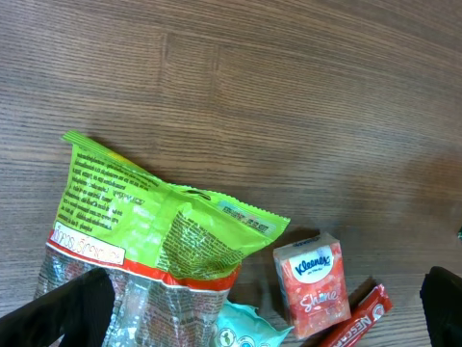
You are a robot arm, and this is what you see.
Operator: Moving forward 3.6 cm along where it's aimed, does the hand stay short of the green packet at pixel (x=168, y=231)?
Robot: yes
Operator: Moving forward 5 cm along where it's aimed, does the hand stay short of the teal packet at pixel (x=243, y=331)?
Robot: yes
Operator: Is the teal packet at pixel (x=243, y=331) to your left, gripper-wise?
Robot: yes
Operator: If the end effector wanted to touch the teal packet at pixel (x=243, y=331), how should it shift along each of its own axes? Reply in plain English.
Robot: In the end effector's frame, the offset from the fingertips to the teal packet at pixel (x=243, y=331) is 1.8 cm left, 13.5 cm down and 8.6 cm forward.
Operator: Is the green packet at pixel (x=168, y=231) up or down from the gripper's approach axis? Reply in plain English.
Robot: In gripper coordinates, pointing straight at the green packet at pixel (x=168, y=231) requires the gripper to move down.
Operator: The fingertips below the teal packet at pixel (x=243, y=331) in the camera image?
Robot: No.
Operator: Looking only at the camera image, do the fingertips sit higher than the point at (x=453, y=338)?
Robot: Yes.
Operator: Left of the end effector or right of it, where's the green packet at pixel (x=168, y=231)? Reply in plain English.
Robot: The lateral correction needed for the green packet at pixel (x=168, y=231) is to the left.
